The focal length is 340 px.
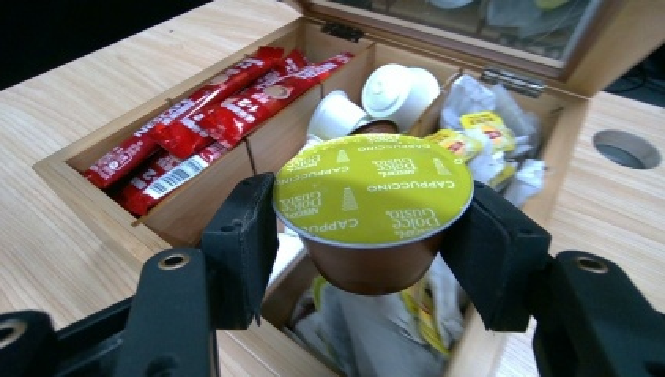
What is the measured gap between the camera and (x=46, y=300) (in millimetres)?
207

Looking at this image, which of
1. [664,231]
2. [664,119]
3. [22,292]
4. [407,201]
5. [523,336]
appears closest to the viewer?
[407,201]

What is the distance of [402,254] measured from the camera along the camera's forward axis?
0.071m

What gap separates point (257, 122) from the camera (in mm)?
194

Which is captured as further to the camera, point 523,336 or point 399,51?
point 399,51

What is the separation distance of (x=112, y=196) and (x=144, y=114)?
0.052 metres

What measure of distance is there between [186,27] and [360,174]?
18.57 inches

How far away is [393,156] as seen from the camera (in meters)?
0.091

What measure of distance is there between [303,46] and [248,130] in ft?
0.473

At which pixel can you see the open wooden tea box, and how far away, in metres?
(79,185), 0.168 metres

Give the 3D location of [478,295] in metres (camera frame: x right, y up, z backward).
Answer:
(0.032, -0.024, -0.076)

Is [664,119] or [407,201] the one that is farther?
[664,119]

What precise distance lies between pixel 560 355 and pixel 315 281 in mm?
87

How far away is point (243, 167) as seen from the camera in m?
0.195

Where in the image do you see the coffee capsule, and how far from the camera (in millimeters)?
(372, 207), 76 millimeters

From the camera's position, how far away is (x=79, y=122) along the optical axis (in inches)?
12.76

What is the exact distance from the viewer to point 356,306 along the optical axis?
126mm

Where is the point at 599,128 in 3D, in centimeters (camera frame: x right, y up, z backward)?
(23.9, 5.4, -30.4)

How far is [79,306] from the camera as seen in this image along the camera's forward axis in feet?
0.668
